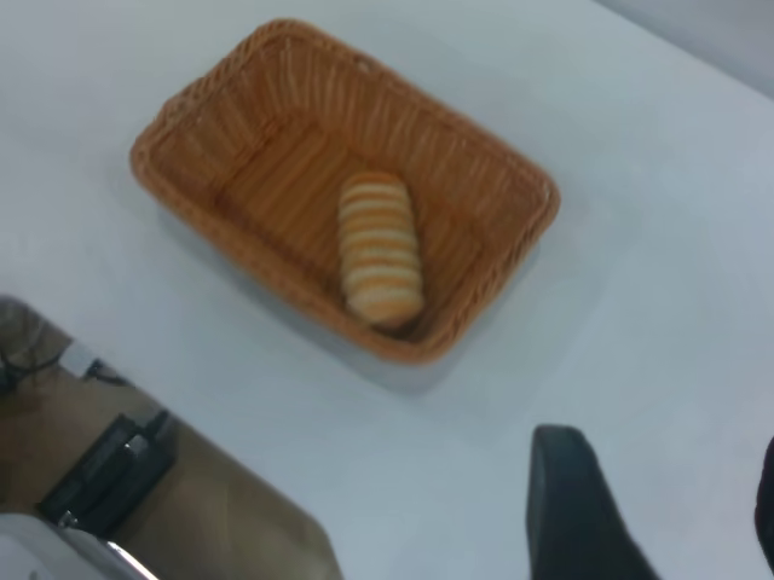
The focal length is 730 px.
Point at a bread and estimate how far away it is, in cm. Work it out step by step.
Pixel: (379, 247)
Endpoints: (339, 253), (418, 248)
Size in pixels = sqrt((418 - 339)**2 + (253 - 248)**2) = 79 px
Physical size ~ 6.4 cm
Depth = focal length * physical size / size in pixels = 730 * 6.4 / 79 = 59.1 cm
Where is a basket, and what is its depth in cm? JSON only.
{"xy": [421, 348], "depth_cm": 50.6}
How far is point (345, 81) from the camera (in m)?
0.624
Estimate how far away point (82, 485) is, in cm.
133.7
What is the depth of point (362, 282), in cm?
55.7
